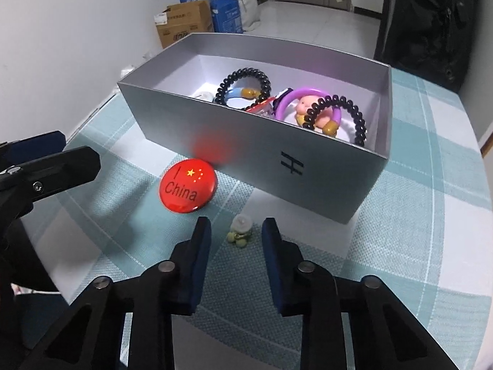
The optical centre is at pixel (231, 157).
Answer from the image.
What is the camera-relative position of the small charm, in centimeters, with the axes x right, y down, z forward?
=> [0.2, 3.7, 12.0]
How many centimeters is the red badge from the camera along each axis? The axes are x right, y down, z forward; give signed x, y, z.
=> [-3.3, 1.3, 14.7]
